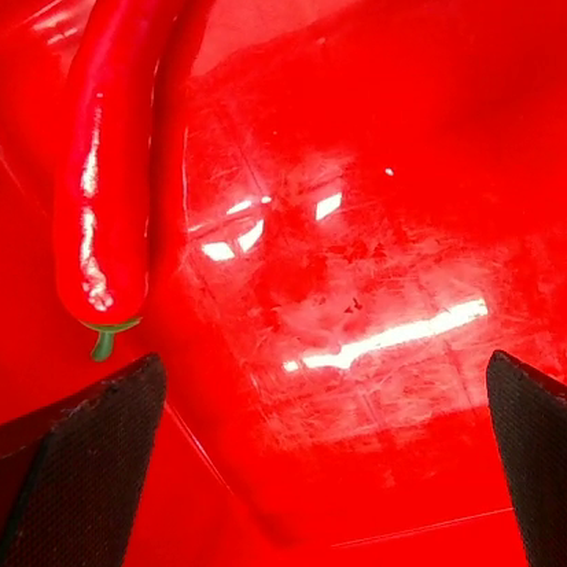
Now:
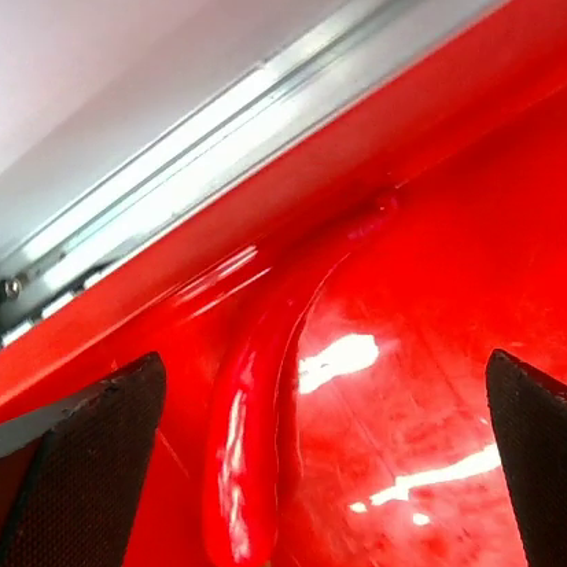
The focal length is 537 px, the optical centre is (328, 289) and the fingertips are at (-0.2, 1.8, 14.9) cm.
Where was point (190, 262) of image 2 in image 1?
out of view
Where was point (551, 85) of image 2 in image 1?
out of view
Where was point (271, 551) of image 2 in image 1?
[140, 305]
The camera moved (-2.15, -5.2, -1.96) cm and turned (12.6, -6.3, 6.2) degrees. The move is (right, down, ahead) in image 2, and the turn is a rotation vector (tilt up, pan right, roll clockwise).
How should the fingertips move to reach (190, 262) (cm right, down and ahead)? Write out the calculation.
Same point in image 1: out of view, so can't triangulate
Estimated depth ≈ 15.7 cm
Right of the camera = (x - centre x) * depth / focal length = (190 - 328) * 15.7 / 537 = -4.0 cm
Down from the camera = (y - centre y) * depth / focal length = (262 - 289) * 15.7 / 537 = -0.8 cm
From the fingertips = (right, down, depth) - fingertips = (-4.0, -0.8, 15.7) - (-0.2, 1.8, 14.9) = (-3.8, -2.6, 0.8) cm
Would closing now pinch that exact spot? no
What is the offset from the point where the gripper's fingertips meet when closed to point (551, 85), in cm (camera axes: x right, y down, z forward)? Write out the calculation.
Same point in image 1: out of view, so can't triangulate
Estimated depth ≈ 16.5 cm
Right of the camera = (x - centre x) * depth / focal length = (551 - 328) * 16.5 / 537 = 6.9 cm
Down from the camera = (y - centre y) * depth / focal length = (85 - 289) * 16.5 / 537 = -6.3 cm
From the fingertips = (right, down, depth) - fingertips = (6.9, -6.3, 16.5) - (-0.2, 1.8, 14.9) = (7.1, -8.1, 1.6) cm
Would closing now pinch that exact spot? no
